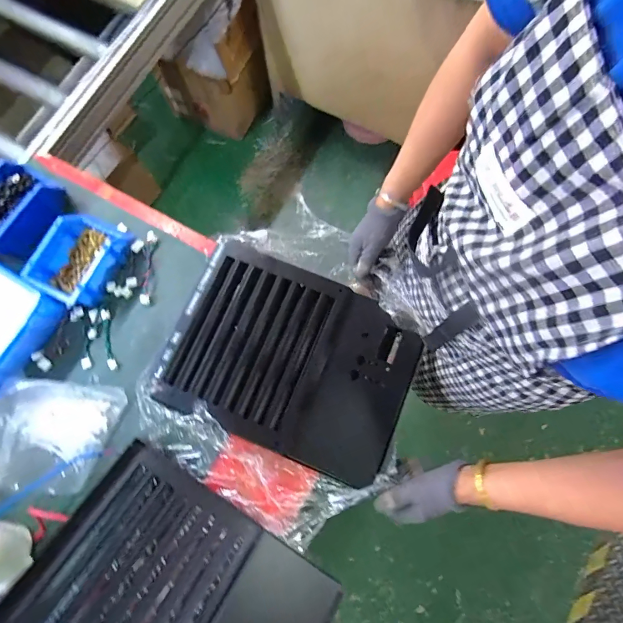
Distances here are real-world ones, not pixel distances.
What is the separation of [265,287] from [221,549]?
40.4 cm

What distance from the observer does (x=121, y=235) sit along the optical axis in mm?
618

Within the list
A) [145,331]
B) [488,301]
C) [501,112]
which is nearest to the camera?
[501,112]

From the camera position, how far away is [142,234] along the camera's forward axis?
0.643 m

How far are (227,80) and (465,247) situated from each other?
133.0cm

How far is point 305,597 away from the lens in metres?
0.510

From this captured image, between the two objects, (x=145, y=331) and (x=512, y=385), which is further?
(x=145, y=331)

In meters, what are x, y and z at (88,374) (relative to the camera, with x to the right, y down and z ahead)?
(-0.372, 0.106, 0.595)

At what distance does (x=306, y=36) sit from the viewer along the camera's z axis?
44.91 inches

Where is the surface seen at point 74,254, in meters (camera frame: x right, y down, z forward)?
(-0.413, -0.100, 0.625)

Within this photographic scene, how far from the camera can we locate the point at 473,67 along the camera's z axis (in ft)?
1.395

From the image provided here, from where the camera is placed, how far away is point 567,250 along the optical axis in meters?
0.229

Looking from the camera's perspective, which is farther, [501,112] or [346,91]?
[346,91]

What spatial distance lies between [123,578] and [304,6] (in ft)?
4.548

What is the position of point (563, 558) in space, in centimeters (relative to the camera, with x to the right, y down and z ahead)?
(84.2, 82.8, 121.4)

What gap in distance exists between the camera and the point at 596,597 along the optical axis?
3.875 feet

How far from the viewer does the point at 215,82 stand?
1309 mm

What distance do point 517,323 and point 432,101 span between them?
1.068 ft

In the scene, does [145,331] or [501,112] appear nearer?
[501,112]

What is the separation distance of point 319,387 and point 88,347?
1.305 ft

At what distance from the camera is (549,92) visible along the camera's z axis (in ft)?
0.732

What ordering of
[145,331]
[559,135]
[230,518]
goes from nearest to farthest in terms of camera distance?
[559,135] < [230,518] < [145,331]

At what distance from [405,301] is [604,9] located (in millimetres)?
441
